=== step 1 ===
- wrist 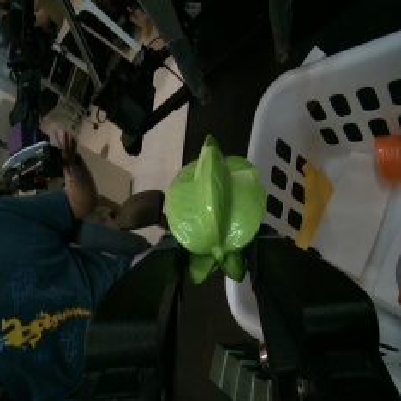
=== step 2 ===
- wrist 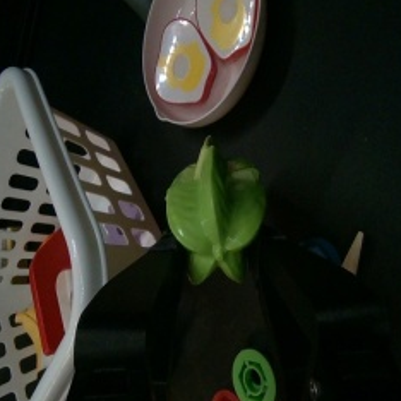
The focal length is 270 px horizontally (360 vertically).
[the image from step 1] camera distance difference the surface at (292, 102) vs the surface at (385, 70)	5.6 cm
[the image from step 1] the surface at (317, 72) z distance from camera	24.9 cm
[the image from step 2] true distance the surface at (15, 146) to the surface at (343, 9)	29.6 cm
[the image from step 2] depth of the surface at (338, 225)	16.8 cm
